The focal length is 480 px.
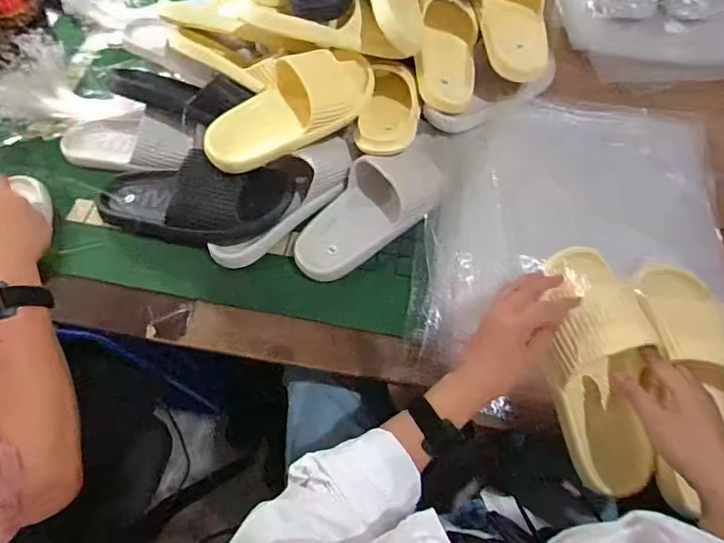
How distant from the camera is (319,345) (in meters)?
0.600

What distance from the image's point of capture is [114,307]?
643 millimetres

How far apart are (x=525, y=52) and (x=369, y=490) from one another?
58.3 centimetres

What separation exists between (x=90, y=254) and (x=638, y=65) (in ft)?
3.051

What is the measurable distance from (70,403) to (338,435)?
0.308 metres

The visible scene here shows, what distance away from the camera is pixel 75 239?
0.689 metres

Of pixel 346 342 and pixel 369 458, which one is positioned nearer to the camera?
pixel 369 458

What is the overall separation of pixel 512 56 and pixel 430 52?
0.111 metres

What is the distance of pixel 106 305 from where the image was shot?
0.640m

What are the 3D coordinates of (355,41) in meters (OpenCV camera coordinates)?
(-0.008, -0.307, 0.647)

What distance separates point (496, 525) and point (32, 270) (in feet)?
1.758

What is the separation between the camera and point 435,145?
677 mm

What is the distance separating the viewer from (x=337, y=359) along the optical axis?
23.44 inches

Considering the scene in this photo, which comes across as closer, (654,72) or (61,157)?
(61,157)

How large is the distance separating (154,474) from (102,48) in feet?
2.405

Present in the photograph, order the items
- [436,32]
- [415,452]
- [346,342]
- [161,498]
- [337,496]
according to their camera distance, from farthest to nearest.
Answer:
[161,498] → [436,32] → [346,342] → [415,452] → [337,496]

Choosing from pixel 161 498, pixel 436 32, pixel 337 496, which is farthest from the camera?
pixel 161 498

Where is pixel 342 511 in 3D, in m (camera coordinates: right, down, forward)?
(-0.016, 0.201, 0.405)

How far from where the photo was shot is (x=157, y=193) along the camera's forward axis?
682 mm

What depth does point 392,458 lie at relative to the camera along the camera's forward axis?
0.443 meters

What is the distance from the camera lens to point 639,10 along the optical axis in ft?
2.511

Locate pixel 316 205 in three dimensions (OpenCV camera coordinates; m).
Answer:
(-0.061, -0.089, 0.658)
